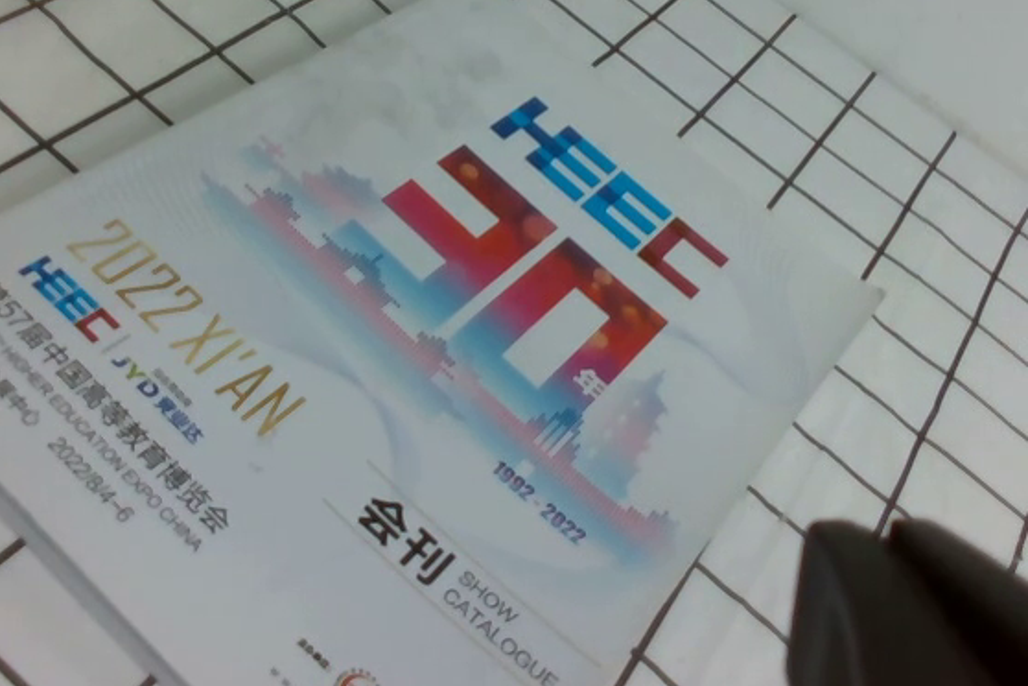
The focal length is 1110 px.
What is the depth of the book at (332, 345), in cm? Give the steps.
Actual size ~ 21.8 cm
Endpoints: (101, 164), (662, 602)
Size in pixels = sqrt((662 - 101)**2 + (602 - 164)**2) = 712 px
Depth = focal length * actual size / size in pixels = 1110 * 21.8 / 712 = 34.0 cm
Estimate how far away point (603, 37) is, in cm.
49.2
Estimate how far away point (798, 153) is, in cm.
49.5
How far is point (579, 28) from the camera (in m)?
0.489
